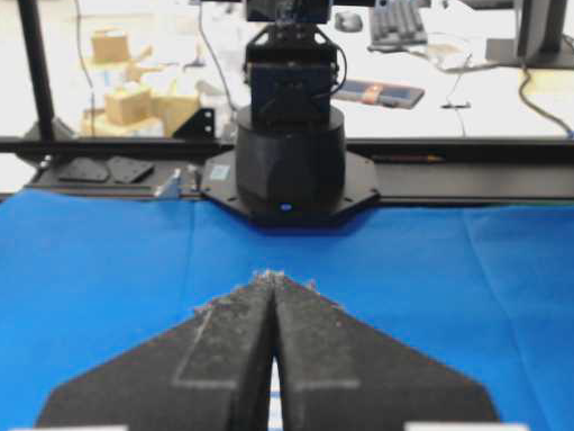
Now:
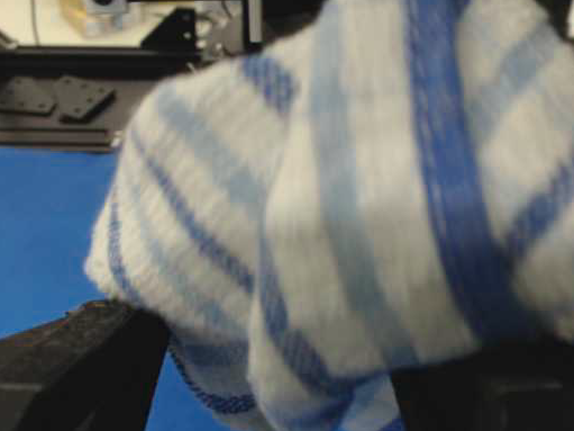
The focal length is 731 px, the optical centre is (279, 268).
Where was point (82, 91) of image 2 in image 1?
[129, 166]
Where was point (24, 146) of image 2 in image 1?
[87, 201]
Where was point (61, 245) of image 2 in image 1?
[121, 258]
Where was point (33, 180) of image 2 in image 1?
[96, 220]
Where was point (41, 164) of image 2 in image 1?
[101, 211]
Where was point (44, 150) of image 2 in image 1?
[103, 202]
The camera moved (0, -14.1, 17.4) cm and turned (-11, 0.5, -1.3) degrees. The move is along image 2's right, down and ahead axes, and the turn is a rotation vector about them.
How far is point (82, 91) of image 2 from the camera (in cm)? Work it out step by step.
Match in image 1: (129, 166)
Lens distortion: small
Without the rotation = (129, 166) rotated by (11, -0.5, 1.3) degrees = (119, 13)
Disparity in y = 13 − 91 = -78 px
Pixels from centre = 13 − 268 = -255 px
Depth = (focal length × move down − pixels from centre × move ahead) ÷ disparity = (731 × (-14.1) − (-255) × 17.4) ÷ (-78) = (-10307.1 − (-4437)) ÷ (-78) = -5870.1 ÷ (-78) = 75.3 cm
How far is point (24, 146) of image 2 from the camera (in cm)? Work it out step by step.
Match in image 1: (87, 201)
Lens distortion: small
Without the rotation = (87, 201) rotated by (11, -0.5, 1.3) degrees = (76, 50)
Disparity in y = 50 − 146 = -96 px
Pixels from centre = 50 − 268 = -218 px
Depth = (focal length × move down − pixels from centre × move ahead) ÷ disparity = (731 × (-14.1) − (-218) × 17.4) ÷ (-96) = (-10307.1 − (-3793.2)) ÷ (-96) = -6513.9 ÷ (-96) = 67.9 cm
